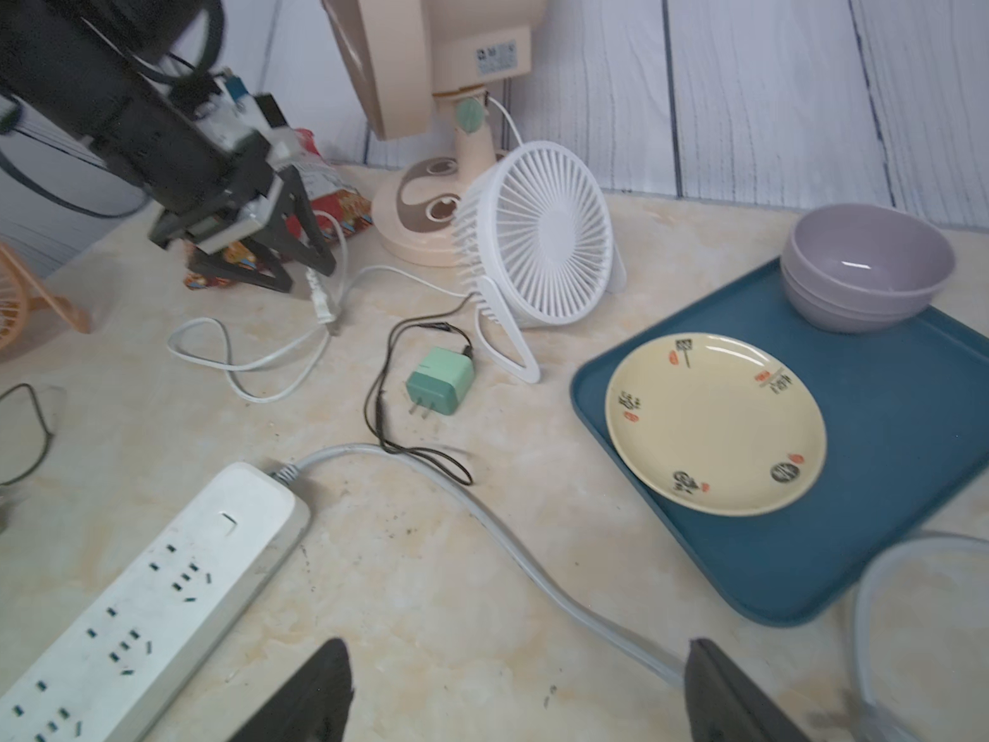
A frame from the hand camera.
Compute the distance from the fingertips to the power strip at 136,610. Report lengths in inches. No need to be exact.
11 in
